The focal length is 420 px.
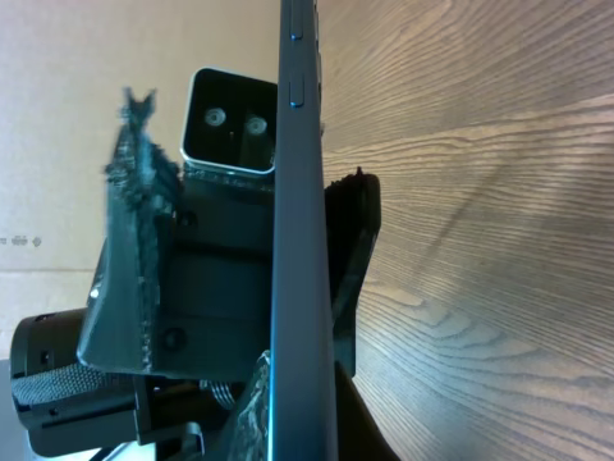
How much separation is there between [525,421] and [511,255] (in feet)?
0.397

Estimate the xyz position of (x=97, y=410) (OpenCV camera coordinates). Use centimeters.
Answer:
(-10.4, 9.0, 20.8)

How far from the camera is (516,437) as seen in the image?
0.996 feet

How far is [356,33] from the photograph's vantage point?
0.574 meters

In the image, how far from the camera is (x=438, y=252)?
1.297 feet

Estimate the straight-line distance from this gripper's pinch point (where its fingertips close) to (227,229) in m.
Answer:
0.075

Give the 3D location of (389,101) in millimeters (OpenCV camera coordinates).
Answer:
(97, -150, 483)

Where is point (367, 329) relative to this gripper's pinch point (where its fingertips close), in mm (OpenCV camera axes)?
(76, 91, 431)

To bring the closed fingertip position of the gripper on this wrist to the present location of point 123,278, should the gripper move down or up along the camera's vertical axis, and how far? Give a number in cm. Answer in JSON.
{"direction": "up", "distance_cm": 1.9}

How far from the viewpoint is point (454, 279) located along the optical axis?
1.217 feet

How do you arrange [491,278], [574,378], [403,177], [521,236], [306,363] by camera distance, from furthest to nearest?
[403,177] → [491,278] → [521,236] → [574,378] → [306,363]

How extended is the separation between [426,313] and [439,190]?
0.399 feet

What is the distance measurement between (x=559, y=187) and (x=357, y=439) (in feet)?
0.897

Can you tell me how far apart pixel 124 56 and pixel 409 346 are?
662 millimetres

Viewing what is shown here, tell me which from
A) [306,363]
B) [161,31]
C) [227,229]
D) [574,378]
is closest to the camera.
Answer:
[306,363]

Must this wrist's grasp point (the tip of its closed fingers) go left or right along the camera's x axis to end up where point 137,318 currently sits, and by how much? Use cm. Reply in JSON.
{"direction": "left", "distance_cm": 5.6}

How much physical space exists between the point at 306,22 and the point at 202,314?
0.099 metres

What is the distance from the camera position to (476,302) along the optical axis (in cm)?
34.4

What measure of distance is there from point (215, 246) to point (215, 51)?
715mm

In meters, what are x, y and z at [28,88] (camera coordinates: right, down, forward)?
(-0.453, -0.231, 0.678)

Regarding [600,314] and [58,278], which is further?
[58,278]

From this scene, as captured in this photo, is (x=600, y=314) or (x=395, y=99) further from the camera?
(x=395, y=99)

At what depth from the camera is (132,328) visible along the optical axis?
0.442ft

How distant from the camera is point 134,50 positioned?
2.369ft

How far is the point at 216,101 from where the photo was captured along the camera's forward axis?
0.605 feet

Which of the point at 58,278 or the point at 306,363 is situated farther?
the point at 58,278

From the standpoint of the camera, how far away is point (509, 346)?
31.1cm
